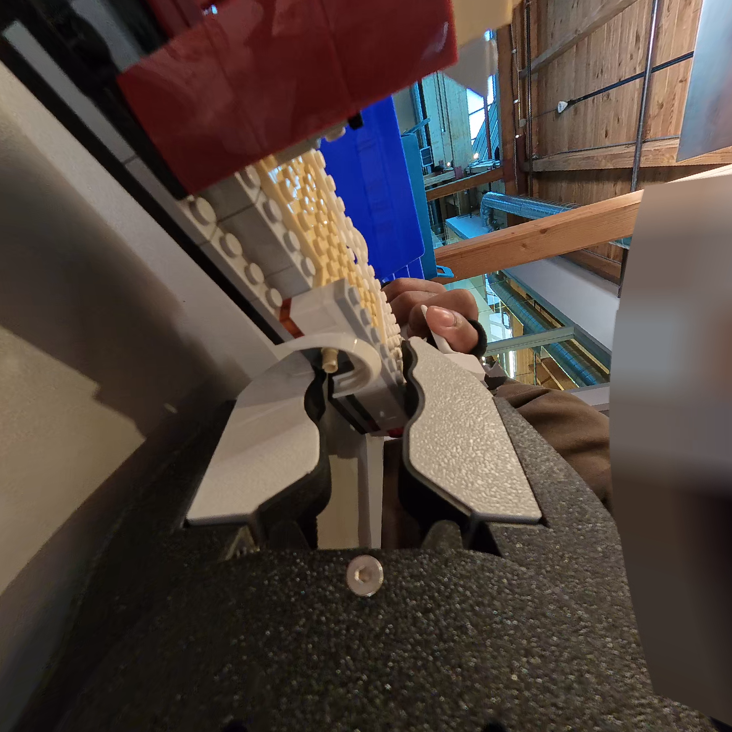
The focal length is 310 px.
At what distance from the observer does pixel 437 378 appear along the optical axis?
0.10 m

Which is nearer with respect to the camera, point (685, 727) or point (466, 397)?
point (685, 727)

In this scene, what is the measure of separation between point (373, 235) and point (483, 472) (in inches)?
13.16

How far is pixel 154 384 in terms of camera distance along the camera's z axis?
0.315 ft

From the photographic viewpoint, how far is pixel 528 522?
6.1 cm

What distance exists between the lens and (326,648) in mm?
42

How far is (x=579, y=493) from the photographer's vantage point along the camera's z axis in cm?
6.6

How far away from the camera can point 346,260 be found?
3.92 inches

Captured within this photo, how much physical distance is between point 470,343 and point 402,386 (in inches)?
4.20

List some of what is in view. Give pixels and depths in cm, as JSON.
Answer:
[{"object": "brick model", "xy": [316, 245], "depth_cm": 8.1}, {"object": "blue crate", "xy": [372, 198], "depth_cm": 34.9}]

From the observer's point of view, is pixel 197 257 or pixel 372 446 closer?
pixel 197 257

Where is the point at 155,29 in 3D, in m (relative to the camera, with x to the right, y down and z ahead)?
(-0.030, -0.049, 0.045)

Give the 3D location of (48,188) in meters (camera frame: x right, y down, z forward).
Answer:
(-0.081, -0.045, 0.079)

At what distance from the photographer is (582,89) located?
379.2 cm

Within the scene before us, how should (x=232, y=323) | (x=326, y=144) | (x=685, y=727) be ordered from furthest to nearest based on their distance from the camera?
(x=326, y=144) > (x=232, y=323) > (x=685, y=727)

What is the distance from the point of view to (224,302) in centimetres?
14.0

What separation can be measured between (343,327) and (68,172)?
0.283 ft

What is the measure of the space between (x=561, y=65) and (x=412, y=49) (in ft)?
20.25
